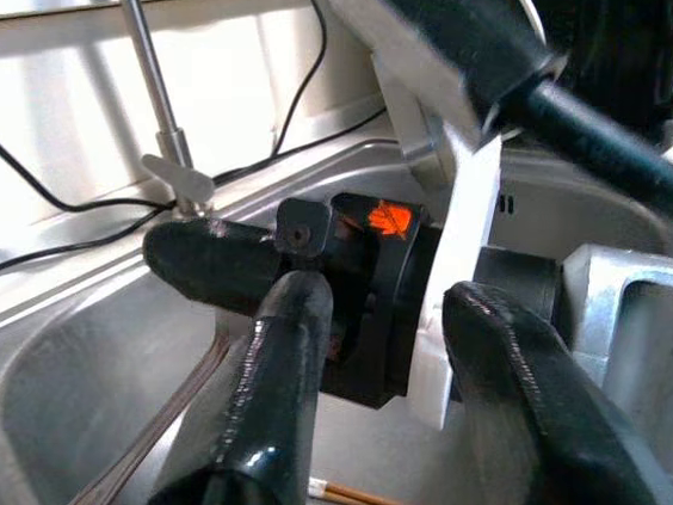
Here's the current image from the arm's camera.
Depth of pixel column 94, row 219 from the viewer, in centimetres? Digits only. 48
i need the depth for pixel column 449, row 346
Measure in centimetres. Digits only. 10
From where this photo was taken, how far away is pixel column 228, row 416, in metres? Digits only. 0.06
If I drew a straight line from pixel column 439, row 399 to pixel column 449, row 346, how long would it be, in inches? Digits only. 1
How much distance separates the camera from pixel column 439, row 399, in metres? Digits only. 0.11
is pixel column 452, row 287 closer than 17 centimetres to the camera yes
